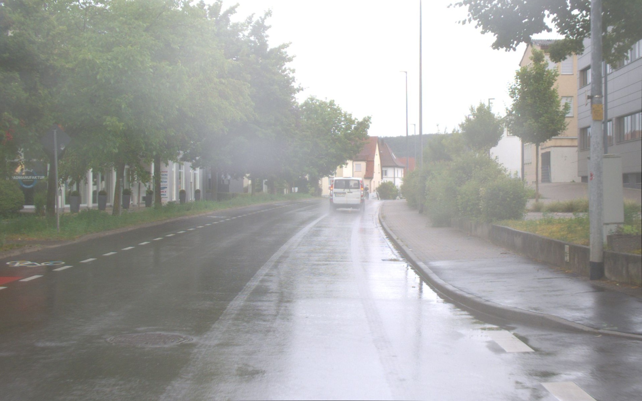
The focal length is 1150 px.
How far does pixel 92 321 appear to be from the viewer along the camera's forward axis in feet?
40.1

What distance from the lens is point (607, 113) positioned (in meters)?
14.9

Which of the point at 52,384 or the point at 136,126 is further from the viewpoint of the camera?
the point at 136,126

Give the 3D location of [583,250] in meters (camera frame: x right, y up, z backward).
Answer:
(3.83, -0.78, -16.60)

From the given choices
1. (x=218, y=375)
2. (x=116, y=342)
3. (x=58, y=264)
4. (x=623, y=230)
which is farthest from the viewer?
(x=58, y=264)

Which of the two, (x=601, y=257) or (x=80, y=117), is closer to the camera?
(x=601, y=257)

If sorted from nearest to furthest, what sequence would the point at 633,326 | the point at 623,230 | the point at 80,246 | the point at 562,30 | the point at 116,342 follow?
the point at 116,342 < the point at 633,326 < the point at 623,230 < the point at 562,30 < the point at 80,246

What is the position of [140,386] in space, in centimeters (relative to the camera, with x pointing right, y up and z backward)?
(-132, -140, -849)

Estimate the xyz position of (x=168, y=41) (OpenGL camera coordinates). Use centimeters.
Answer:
(-398, 407, -3030)

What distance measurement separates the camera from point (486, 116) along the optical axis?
59098 mm

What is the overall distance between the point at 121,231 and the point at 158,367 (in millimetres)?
21794

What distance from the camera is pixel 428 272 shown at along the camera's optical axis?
63.6 feet

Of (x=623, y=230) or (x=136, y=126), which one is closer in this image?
(x=623, y=230)

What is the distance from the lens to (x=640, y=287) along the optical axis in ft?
46.4

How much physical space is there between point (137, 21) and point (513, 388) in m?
23.0

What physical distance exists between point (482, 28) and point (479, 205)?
11.0 meters

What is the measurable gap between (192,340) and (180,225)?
26.9 metres

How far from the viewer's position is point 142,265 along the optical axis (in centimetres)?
4275

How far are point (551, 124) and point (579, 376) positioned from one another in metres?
28.8

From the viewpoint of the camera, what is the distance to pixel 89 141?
3358 cm

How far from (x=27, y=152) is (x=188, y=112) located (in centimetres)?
506

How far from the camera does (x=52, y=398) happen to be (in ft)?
26.3

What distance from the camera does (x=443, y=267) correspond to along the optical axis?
19156mm
